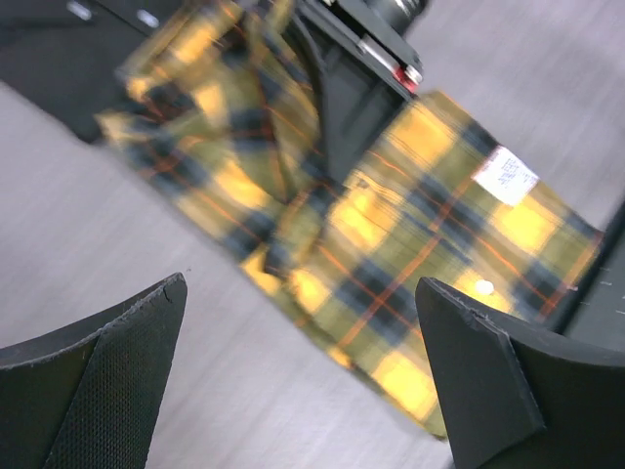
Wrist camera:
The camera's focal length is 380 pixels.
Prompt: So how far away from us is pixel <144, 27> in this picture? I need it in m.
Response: 0.409 meters

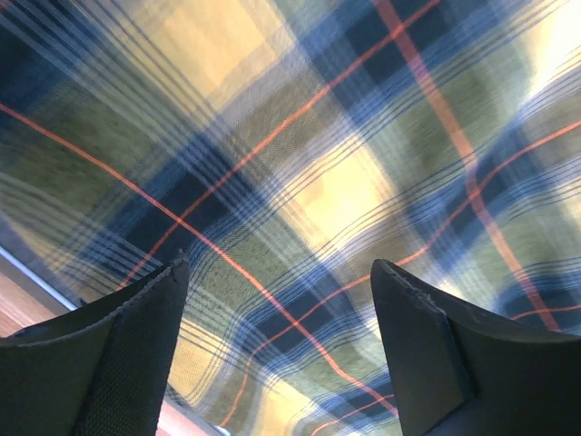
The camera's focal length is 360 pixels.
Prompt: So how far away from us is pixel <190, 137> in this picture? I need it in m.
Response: 0.164 meters

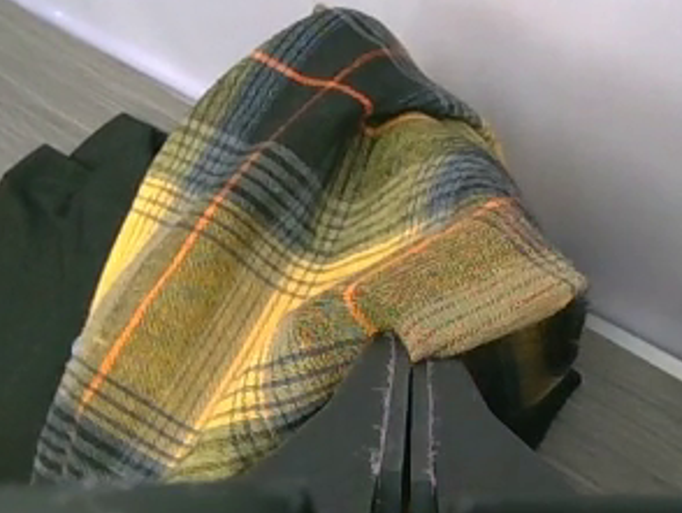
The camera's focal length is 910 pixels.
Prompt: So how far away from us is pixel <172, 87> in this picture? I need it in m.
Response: 0.493 meters

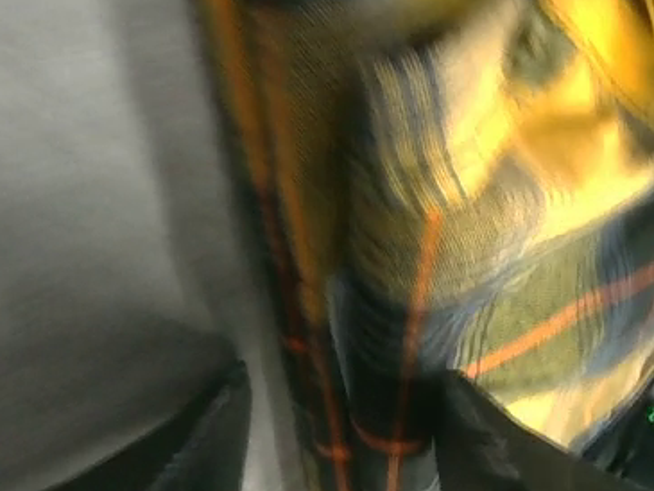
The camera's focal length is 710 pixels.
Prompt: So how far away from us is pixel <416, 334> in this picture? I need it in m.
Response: 0.123 meters

